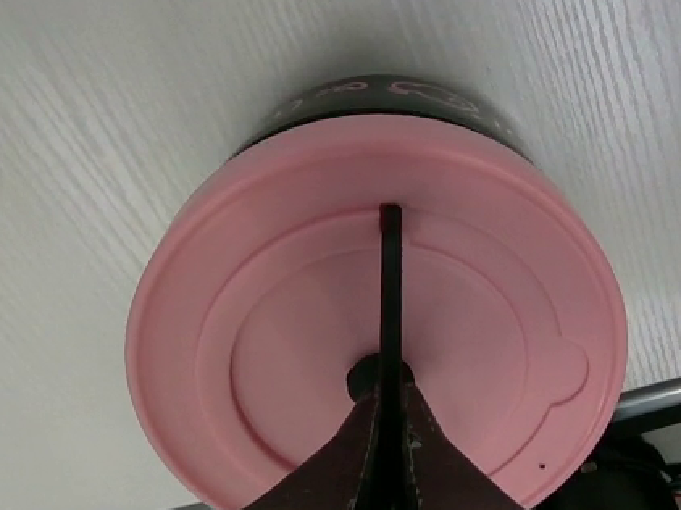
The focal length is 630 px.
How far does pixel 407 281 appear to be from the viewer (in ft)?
0.476

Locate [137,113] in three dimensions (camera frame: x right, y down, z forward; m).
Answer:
(-0.066, -0.046, 0.221)

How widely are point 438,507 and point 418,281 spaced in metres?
0.074

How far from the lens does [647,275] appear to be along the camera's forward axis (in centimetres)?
23.0

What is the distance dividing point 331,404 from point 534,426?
0.173ft

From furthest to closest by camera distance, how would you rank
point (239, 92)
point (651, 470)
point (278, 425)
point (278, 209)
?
point (651, 470), point (239, 92), point (278, 425), point (278, 209)

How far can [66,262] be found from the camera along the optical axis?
25.2cm

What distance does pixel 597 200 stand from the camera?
218 millimetres

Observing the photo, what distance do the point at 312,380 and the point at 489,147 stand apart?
0.071 metres

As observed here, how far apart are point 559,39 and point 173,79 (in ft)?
0.404

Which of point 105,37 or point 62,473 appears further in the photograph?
point 62,473

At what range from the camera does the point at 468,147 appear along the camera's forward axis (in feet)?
0.433

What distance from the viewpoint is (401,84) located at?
7.91 inches

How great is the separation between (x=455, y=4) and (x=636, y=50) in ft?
0.193

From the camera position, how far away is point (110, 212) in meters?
0.240

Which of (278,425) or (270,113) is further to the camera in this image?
(270,113)

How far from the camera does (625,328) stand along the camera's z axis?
146 millimetres

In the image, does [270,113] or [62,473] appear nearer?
[270,113]

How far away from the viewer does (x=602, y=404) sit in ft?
0.500

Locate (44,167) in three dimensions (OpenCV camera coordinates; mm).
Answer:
(-102, -30, 234)

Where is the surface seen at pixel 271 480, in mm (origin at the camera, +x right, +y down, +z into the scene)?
(-18, 61, 169)

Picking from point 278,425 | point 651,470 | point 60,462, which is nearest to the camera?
point 278,425

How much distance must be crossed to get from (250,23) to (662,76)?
13.1 centimetres
